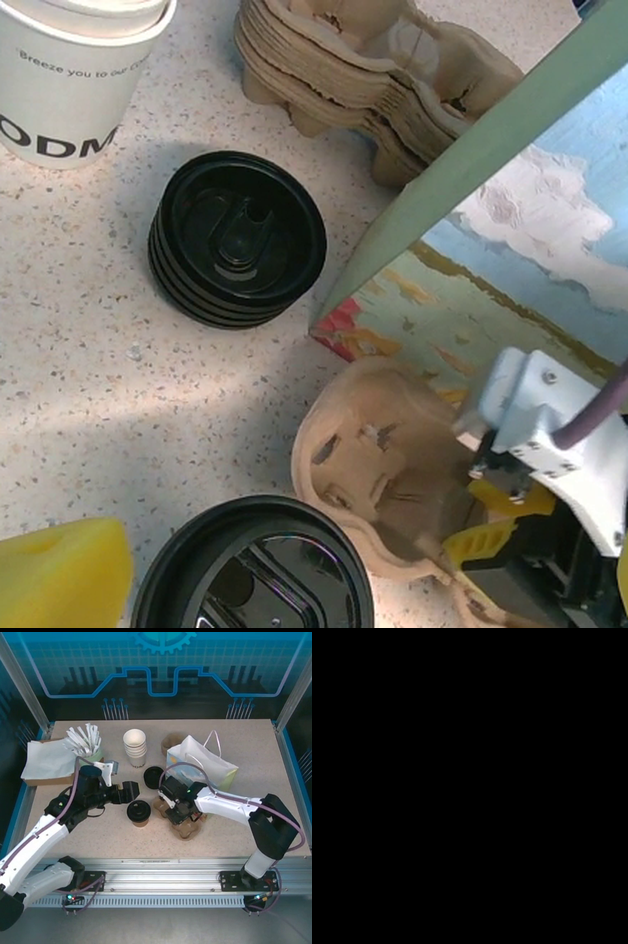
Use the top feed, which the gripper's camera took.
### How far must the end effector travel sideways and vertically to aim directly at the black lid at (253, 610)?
4.1 centimeters left, 9.3 centimeters down

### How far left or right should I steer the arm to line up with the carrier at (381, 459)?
0.4 centimeters right

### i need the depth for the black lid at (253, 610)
18.8 centimeters

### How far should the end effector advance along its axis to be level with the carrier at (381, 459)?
21.1 centimeters

